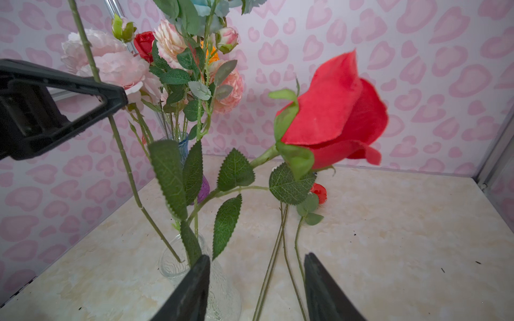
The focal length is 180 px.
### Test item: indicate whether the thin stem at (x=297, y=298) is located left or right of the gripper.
right

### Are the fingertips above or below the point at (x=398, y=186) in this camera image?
below

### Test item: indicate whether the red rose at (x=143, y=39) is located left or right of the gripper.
left

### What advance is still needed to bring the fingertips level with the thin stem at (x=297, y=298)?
approximately 14.3 centimetres

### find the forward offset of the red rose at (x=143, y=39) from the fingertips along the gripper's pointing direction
approximately 33.5 centimetres

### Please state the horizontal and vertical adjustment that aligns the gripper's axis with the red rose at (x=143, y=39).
left 20.4 centimetres, then up 12.7 centimetres

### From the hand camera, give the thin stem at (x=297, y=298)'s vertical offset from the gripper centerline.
down 30.3 centimetres

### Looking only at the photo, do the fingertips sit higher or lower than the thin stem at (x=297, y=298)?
higher

